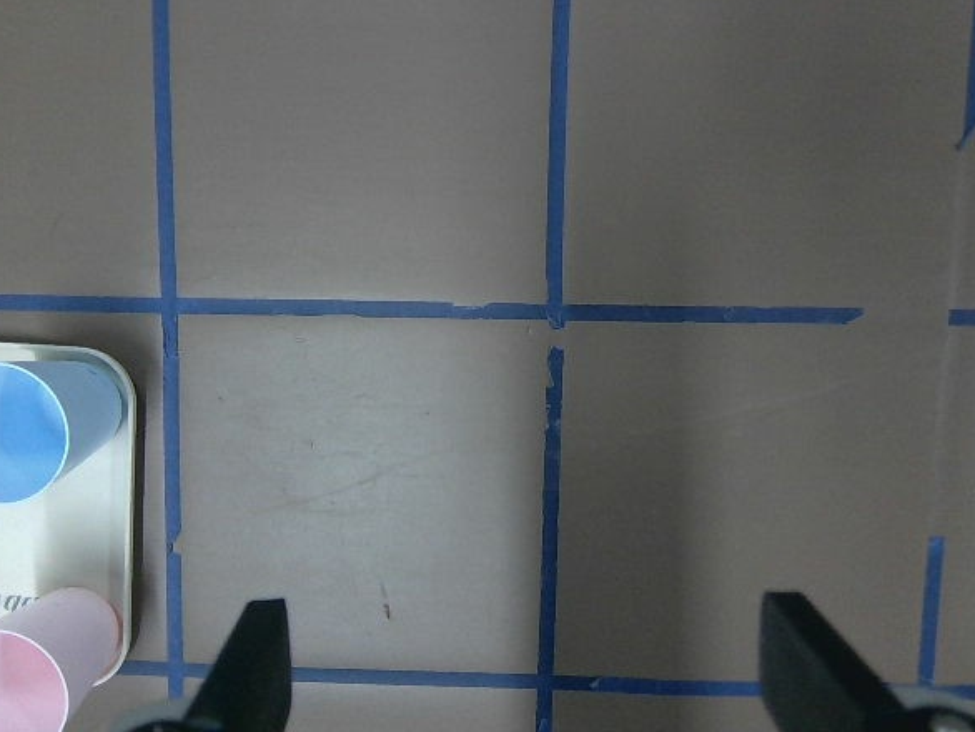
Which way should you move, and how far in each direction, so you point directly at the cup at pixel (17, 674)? 283 millimeters to the left, 181 millimeters down
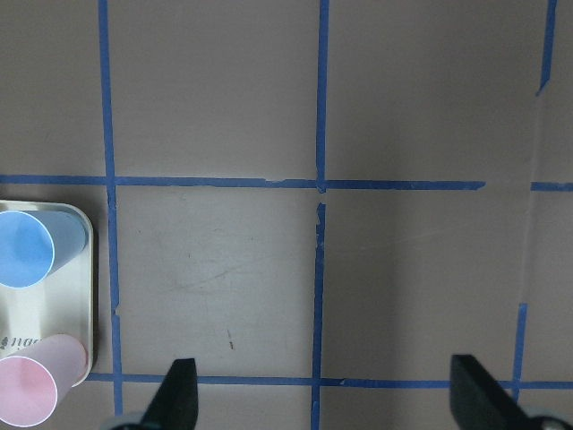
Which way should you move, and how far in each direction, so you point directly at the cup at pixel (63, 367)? 254 millimeters to the left, 133 millimeters down
